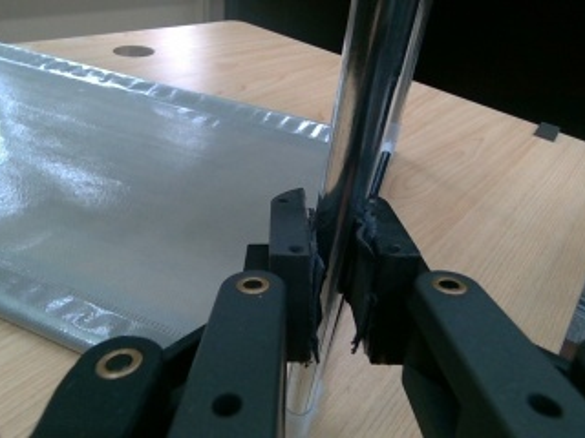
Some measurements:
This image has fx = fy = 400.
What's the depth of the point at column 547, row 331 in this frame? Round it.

approximately 21cm

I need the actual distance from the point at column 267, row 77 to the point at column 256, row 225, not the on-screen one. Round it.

approximately 28cm

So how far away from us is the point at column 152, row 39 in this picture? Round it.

approximately 54cm

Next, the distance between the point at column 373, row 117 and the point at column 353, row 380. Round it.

approximately 13cm

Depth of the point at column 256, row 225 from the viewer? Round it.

approximately 25cm

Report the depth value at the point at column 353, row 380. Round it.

approximately 17cm

